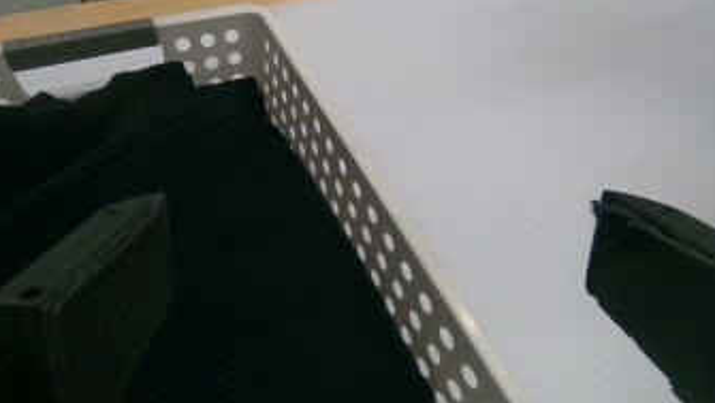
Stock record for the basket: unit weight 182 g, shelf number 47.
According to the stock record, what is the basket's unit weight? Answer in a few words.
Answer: 182 g
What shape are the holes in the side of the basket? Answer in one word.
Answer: Round
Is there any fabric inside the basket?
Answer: Yes, dark fabric.
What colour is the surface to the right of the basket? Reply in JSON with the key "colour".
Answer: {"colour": "white"}
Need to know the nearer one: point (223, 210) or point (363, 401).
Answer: Point (363, 401)
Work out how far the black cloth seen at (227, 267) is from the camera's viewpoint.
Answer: 21.9 cm
